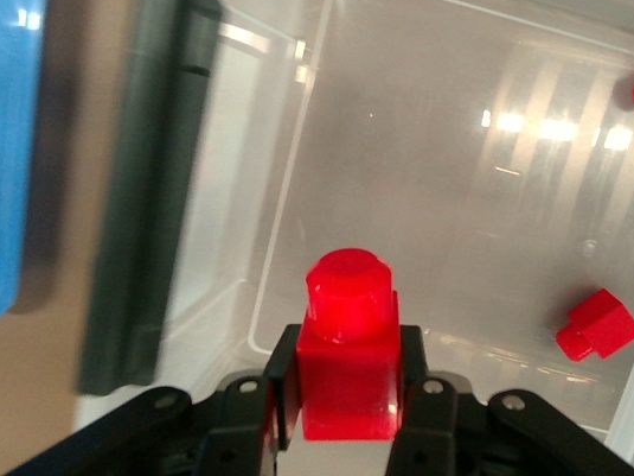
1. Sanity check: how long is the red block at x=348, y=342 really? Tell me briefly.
It comes to about 5.8 cm.
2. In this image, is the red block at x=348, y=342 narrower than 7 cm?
yes
